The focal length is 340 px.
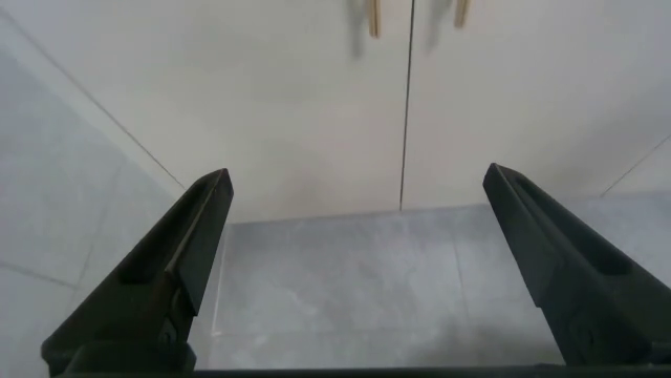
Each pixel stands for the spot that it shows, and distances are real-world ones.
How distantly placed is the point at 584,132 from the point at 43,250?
753mm

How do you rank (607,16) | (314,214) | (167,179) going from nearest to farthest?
(607,16), (167,179), (314,214)

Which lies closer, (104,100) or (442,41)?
(442,41)

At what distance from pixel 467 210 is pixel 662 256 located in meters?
0.43

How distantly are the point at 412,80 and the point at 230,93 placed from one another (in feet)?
0.76

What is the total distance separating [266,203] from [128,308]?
606 millimetres

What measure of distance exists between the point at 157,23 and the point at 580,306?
413mm

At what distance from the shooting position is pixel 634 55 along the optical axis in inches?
15.88

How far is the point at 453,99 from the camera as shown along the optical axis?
0.45 metres

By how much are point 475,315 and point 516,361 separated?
10.8 cm

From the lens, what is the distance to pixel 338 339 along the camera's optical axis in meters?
0.71

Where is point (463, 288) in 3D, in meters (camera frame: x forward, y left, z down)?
(0.735, -0.285, 0.205)

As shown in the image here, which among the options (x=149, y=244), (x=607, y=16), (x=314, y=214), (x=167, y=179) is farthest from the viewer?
(x=314, y=214)

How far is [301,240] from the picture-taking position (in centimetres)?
82.0

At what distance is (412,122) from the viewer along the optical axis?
0.49 meters

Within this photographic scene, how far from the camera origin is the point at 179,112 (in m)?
0.46

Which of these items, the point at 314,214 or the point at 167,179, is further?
the point at 314,214

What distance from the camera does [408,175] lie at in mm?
607

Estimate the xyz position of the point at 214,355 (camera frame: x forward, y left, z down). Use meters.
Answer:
(0.714, 0.248, 0.341)

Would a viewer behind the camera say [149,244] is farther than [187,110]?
No

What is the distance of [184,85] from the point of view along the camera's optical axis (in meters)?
0.42

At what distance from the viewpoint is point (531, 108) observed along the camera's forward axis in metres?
0.47

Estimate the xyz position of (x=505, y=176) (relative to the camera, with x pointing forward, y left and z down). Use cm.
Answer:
(11.5, -5.9, -0.6)
